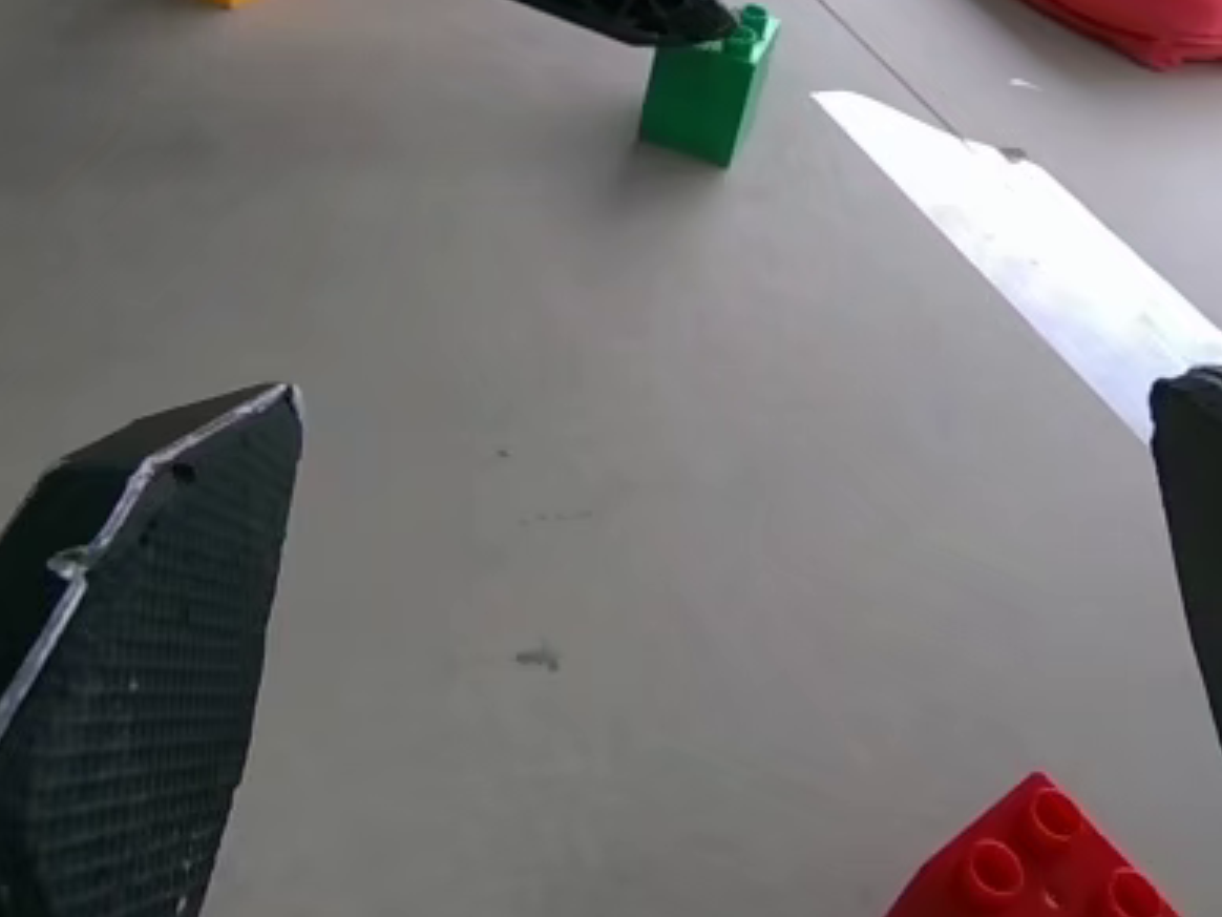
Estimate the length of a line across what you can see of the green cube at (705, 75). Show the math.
True size ≈ 3.2 cm
Opposite edges: (657, 60), (759, 92)
Size in the image = √((759 − 657)² + (92 − 60)²) = 107 px
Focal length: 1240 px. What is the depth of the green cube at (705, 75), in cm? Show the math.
Depth = focal length × true size ÷ size in the image = 1240 × 3.2 ÷ 107 = 37.1 cm
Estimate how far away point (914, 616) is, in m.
0.26
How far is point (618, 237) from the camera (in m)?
0.34
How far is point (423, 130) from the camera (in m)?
0.37
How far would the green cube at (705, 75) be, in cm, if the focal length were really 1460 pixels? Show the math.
Depth = focal length × true size ÷ size in the image = 1460 × 3.2 ÷ 107 = 43.7 cm
